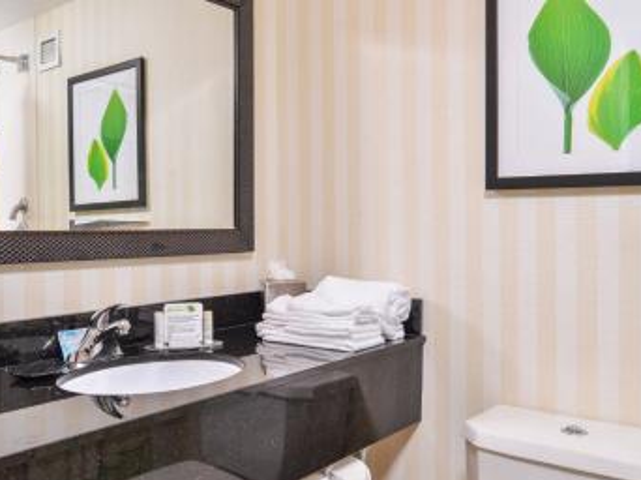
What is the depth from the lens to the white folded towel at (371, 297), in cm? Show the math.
Edge pixels: (319, 281), (404, 335)
Actual span across the line of sight: about 26.8 cm
Apparent span = sqrt((404 - 319)^2 + (335 - 281)^2) = 101 px
Focal length: about 640 px
Distance = focal length * actual span / apparent span = 640 * 26.8 / 101 = 169.8 cm
